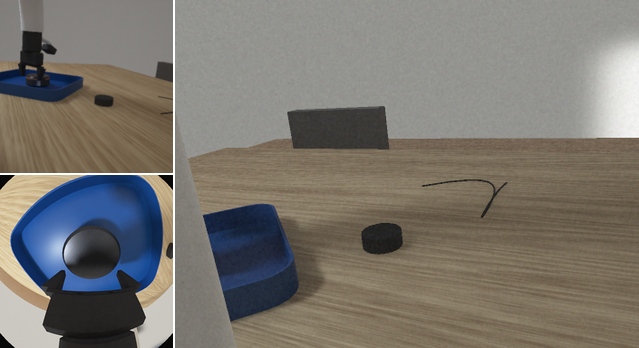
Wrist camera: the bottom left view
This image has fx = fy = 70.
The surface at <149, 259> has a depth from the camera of 13 cm.
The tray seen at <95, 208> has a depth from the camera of 9 cm.
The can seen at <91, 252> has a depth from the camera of 9 cm.
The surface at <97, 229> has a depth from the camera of 7 cm.
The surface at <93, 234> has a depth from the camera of 8 cm.
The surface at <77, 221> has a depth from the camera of 10 cm.
